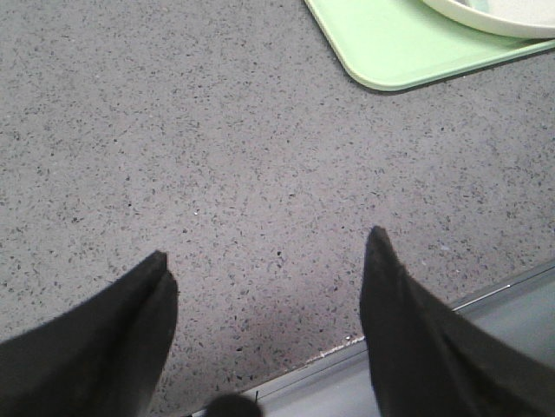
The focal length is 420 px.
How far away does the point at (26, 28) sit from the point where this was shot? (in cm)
approximately 34.4 cm
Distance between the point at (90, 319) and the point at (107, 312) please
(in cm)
approximately 0.3 cm
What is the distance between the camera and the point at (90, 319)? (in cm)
approximately 7.9 cm
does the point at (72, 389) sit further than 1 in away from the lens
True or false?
true
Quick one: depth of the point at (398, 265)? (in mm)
approximately 101 mm
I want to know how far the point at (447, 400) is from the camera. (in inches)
approximately 2.9 in
